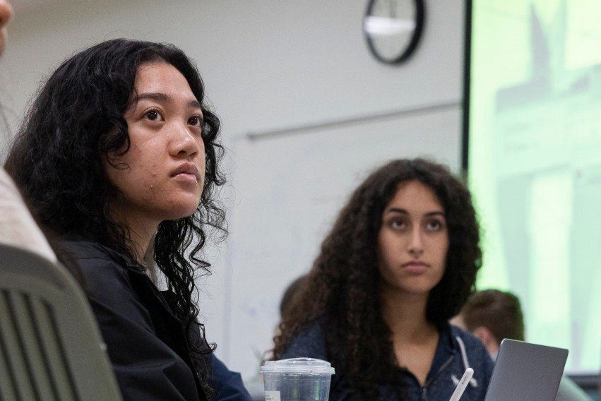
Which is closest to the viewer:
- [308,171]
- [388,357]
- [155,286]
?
[155,286]

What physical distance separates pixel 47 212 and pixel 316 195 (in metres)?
5.07

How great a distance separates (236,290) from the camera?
7.48 m

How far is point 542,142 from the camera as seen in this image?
20.0ft

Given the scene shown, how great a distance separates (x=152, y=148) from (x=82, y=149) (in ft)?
0.35

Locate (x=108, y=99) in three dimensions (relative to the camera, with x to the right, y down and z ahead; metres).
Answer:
(-0.29, -0.15, 2.12)

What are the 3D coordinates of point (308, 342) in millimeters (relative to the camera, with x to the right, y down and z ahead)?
(17, 317, 3163)

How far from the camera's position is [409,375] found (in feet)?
10.2

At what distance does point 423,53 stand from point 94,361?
5595 mm

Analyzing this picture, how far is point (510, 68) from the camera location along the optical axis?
20.4ft

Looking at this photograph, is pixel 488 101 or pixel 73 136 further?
pixel 488 101

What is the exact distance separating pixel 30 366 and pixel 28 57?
26.4 feet

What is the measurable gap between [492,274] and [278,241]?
4.44 ft

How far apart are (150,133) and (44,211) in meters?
0.21

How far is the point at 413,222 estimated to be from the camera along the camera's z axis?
335 centimetres

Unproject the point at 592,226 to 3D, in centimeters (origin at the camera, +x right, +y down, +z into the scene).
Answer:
(120, 11, 587)

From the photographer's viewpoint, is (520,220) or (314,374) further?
(520,220)

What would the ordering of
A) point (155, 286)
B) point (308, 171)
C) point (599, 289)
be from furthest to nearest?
1. point (308, 171)
2. point (599, 289)
3. point (155, 286)

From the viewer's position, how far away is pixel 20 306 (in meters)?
1.10

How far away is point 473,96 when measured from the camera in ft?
20.9

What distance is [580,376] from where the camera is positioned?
5.80 metres

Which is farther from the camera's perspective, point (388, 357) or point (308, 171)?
point (308, 171)

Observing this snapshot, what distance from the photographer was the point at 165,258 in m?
2.38
